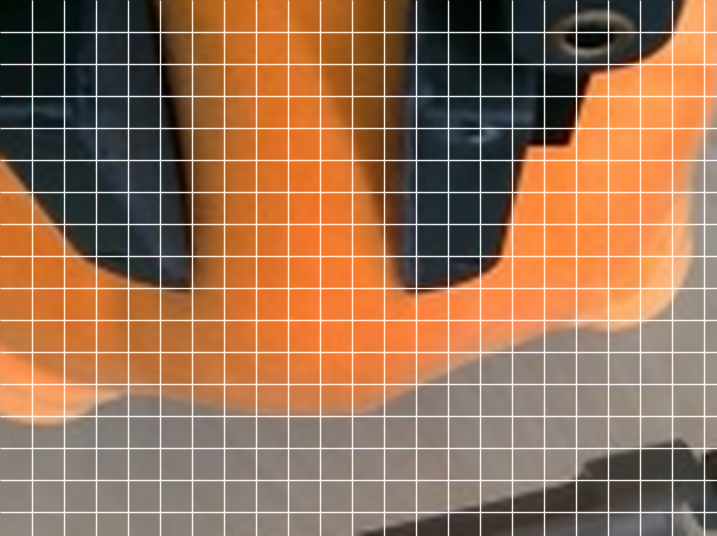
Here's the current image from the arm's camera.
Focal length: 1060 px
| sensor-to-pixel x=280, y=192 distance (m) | 0.091 |
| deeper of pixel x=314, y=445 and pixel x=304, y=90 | pixel x=314, y=445 |
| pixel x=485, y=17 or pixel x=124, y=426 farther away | pixel x=124, y=426 |
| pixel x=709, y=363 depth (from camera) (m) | 0.171 |
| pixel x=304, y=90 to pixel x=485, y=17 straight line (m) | 0.018 |
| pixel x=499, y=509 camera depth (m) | 0.165 |
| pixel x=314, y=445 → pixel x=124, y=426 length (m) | 0.035 |
